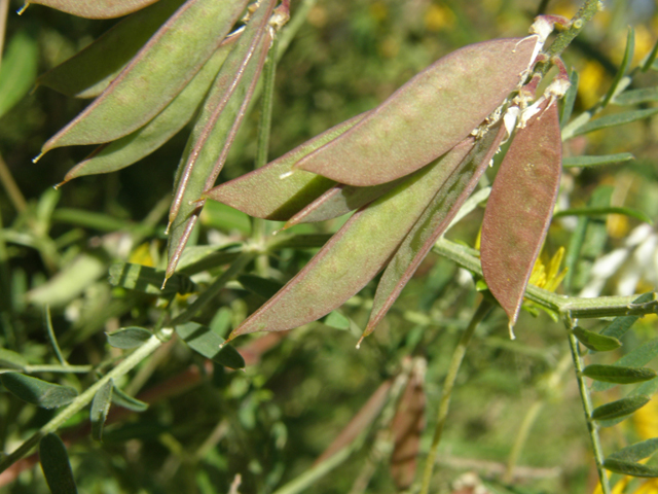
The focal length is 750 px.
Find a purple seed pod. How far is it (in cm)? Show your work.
Position in the image: (522, 207)
Opposite edges: (512, 337), (549, 98)
Size in pixels = √((549 - 512)² + (337 - 98)²) = 242 px
Real size ≈ 2.4 cm
Distance from the camera = focal length × real size / size in pixels = 750 × 2.4 / 242 = 7.4 cm
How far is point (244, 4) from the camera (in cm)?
7.9
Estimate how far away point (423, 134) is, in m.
0.072
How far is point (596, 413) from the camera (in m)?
0.086
